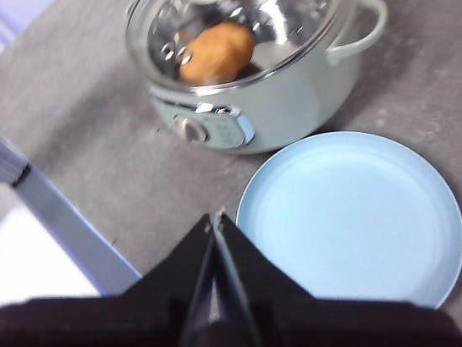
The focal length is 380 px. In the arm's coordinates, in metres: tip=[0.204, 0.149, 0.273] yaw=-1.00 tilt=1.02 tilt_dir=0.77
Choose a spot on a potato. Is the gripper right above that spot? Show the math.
Potato: pixel (217, 52)
Going straight down, the gripper lands at: (301, 343)
Error right in the picture ≈ -0.044 m
Error up in the picture ≈ 0.271 m
Picture right, in the arm's axes = (cos(yaw), sin(yaw)) = (cos(-1.00), sin(-1.00)) = (0.540, -0.841)
Picture up, in the arm's axes = (-sin(yaw), cos(yaw)) = (0.841, 0.540)
Move = error right · picture right + error up · picture up = -0.044 · (0.540, -0.841) + 0.271 · (0.841, 0.540) = (0.204, 0.183) m
Goal = tip + move = (0.204, 0.149) + (0.204, 0.183) = (0.408, 0.332) m
Length of the move = √(0.204² + 0.183²) = 0.274 m
Lined up (within 0.02 m)? 0.274 ≥ 0.02, so no
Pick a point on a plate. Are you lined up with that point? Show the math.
Plate: pixel (351, 218)
Going straight down, the gripper lands at: (301, 343)
Error right in the picture ≈ 0.064 m
Error up in the picture ≈ 0.106 m
Picture right, in the arm's axes = (cos(yaw), sin(yaw)) = (cos(-1.00), sin(-1.00)) = (0.540, -0.841)
Picture up, in the arm's axes = (-sin(yaw), cos(yaw)) = (0.841, 0.540)
Move = error right · picture right + error up · picture up = 0.064 · (0.540, -0.841) + 0.106 · (0.841, 0.540) = (0.124, 0.003) m
Goal = tip + move = (0.204, 0.149) + (0.124, 0.003) = (0.328, 0.152) m
Length of the move = √(0.124² + 0.003²) = 0.124 m
Lined up (within 0.02 m)? 0.124 ≥ 0.02, so no
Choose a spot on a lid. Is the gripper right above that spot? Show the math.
Lid: pixel (233, 7)
Going straight down, the gripper lands at: (301, 343)
Error right in the picture ≈ -0.026 m
Error up in the picture ≈ 0.367 m
Picture right, in the arm's axes = (cos(yaw), sin(yaw)) = (cos(-1.00), sin(-1.00)) = (0.540, -0.841)
Picture up, in the arm's axes = (-sin(yaw), cos(yaw)) = (0.841, 0.540)
Move = error right · picture right + error up · picture up = -0.026 · (0.540, -0.841) + 0.367 · (0.841, 0.540) = (0.295, 0.220) m
Goal = tip + move = (0.204, 0.149) + (0.295, 0.220) = (0.499, 0.369) m
Length of the move = √(0.295² + 0.220²) = 0.368 m
Lined up (within 0.02 m)? 0.368 ≥ 0.02, so no
